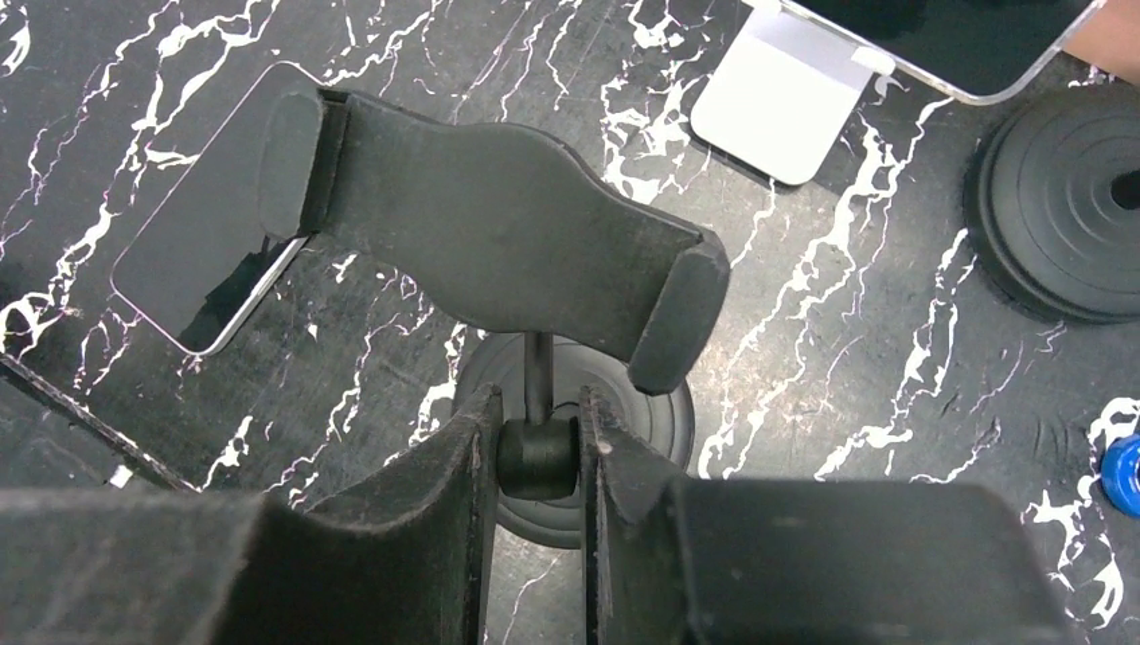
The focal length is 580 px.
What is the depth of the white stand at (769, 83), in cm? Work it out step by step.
Physical size ≈ 6.6 cm
Opposite edges: (723, 58), (843, 124)
Apparent size = √((843 - 723)² + (124 - 58)²) = 137 px
Distance = focal length · physical size / apparent size = 580 · 6.6 / 137 = 27.9 cm
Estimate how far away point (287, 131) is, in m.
0.09
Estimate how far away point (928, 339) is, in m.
0.27
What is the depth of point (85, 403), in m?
0.29
